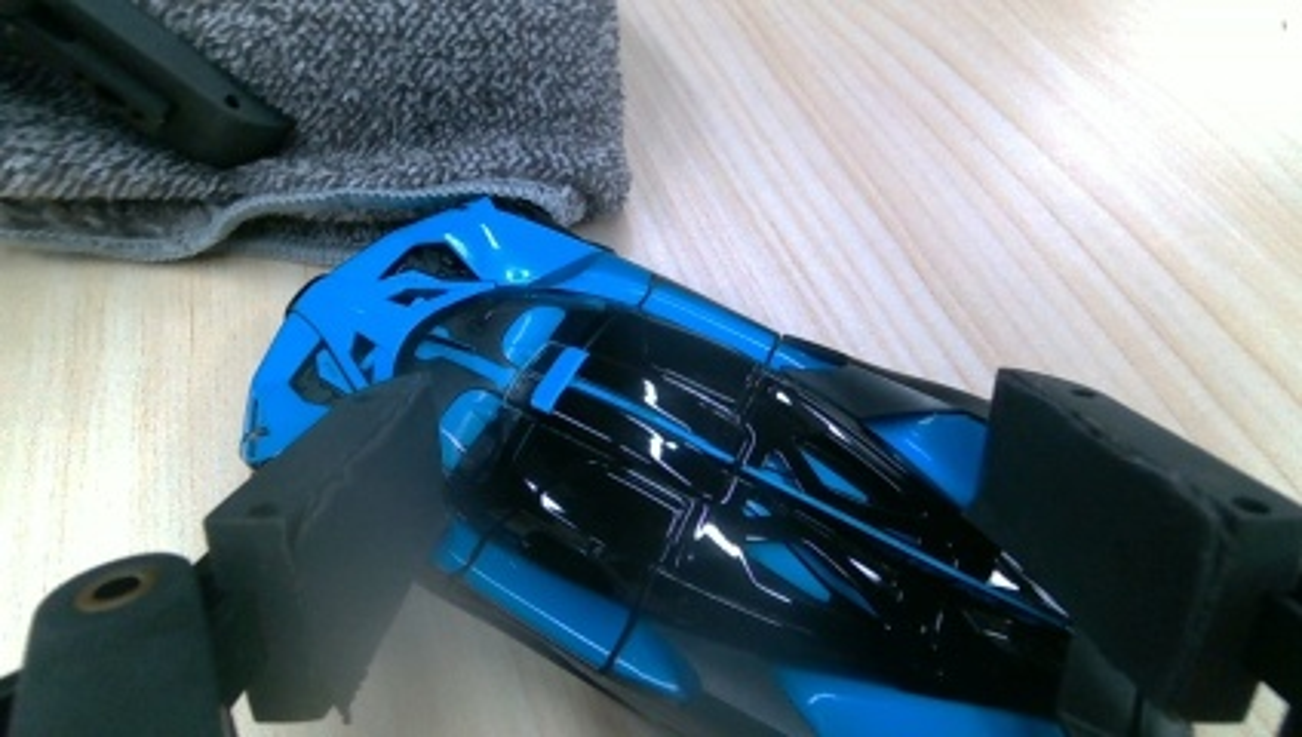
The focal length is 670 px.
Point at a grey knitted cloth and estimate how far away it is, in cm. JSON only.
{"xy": [449, 96], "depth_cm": 14.0}
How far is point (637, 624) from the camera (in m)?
0.09
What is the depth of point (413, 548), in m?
0.08
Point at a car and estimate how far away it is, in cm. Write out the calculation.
Location: (707, 489)
Endpoints: (281, 331), (1061, 662)
Size in the image = √((1061 − 281)² + (662 − 331)²) = 847 px
Physical size ≈ 12.2 cm
Distance from the camera = focal length × physical size / size in the image = 670 × 12.2 / 847 = 9.7 cm
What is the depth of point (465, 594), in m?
0.09
